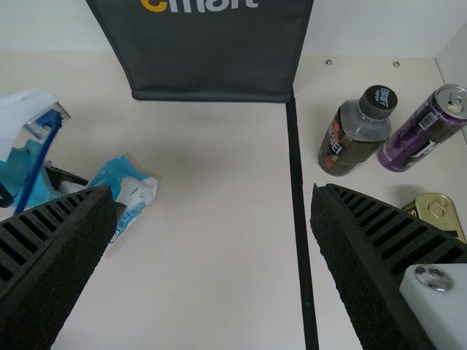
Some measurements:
(1) Cropping away the half of the image without the black strip located at column 305, row 305, which half would be kept, left or right? Return JSON.
Solution: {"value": "right"}
(2) Suppose the frame gets spun around a half turn. Would the wet wipes pack located at column 133, row 189 then be to the right or left of the bottle located at column 359, row 129? Return JSON.
Solution: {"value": "right"}
(3) If a robot that mixes up left and right were told to grab the one on the right in this view, which of the wet wipes pack located at column 133, row 189 or the black strip located at column 305, row 305 would it grab? Return JSON.
Solution: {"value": "the wet wipes pack"}
(4) Which way should the small tin located at column 435, row 208 slide to get closer to the centre of the photo, left or right? Return JSON.
Solution: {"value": "left"}
